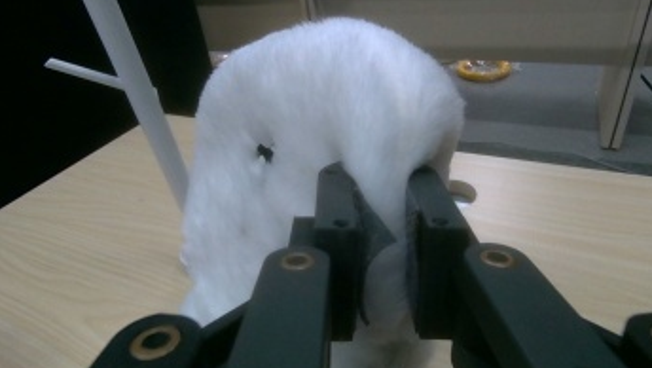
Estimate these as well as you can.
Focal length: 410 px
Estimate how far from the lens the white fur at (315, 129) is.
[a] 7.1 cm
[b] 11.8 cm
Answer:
[b]
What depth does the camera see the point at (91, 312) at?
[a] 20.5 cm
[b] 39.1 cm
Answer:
[b]
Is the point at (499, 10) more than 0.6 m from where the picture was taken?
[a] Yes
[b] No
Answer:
[a]
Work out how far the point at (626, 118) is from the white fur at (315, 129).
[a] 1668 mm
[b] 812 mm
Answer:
[a]
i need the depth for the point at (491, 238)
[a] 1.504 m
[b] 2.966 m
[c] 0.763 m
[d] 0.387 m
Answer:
[d]
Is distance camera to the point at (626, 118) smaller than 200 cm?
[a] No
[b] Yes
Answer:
[b]
